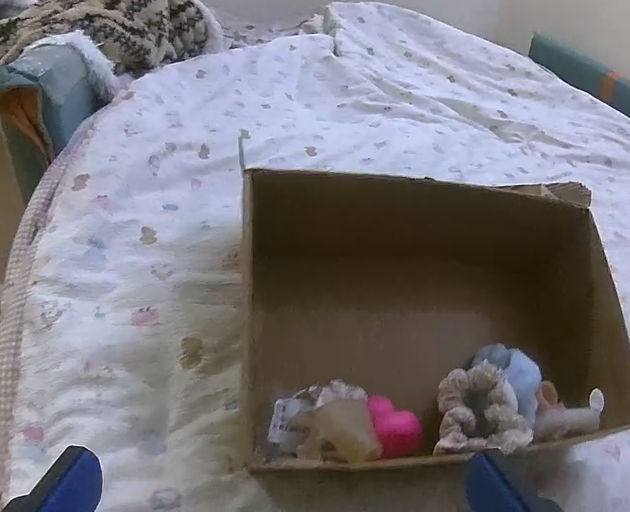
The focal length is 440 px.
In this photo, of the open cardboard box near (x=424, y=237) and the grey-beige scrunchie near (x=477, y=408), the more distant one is the open cardboard box.
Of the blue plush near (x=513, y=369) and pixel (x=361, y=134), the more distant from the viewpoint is pixel (x=361, y=134).
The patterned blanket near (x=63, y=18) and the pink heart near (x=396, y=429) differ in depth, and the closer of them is the pink heart.
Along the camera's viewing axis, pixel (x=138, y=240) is 42.4 cm out.
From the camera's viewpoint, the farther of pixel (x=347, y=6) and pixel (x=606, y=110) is pixel (x=347, y=6).
